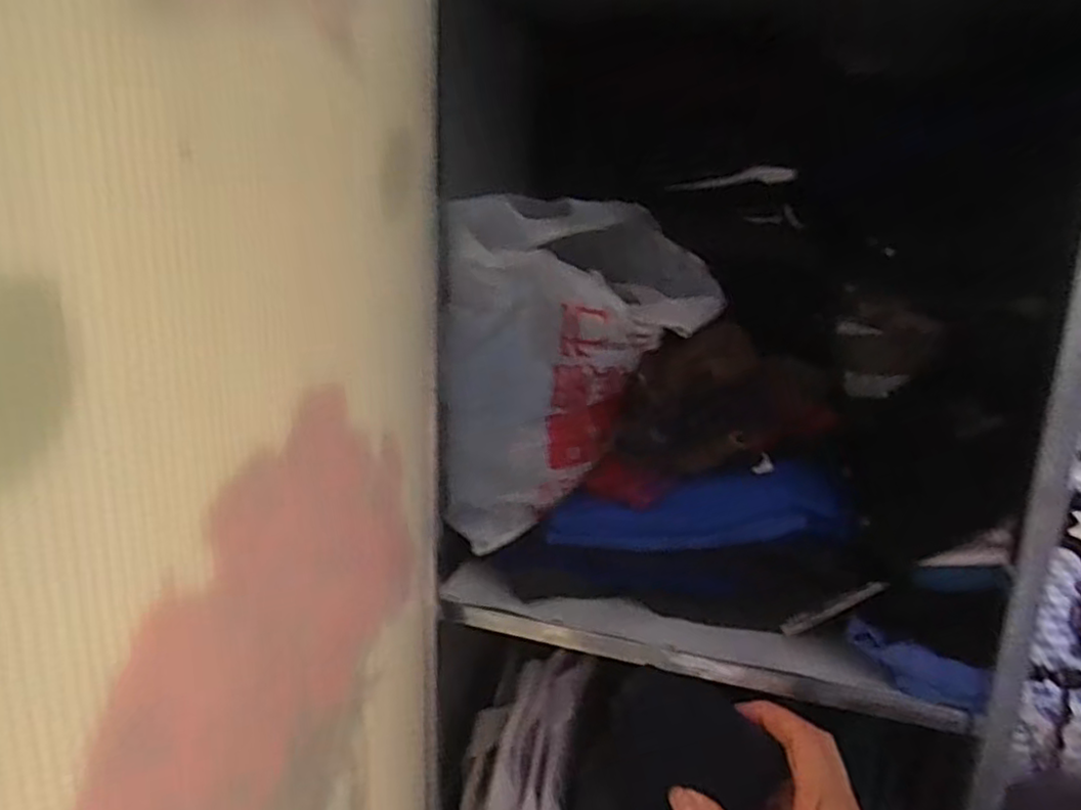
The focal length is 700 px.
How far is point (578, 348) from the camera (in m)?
0.56
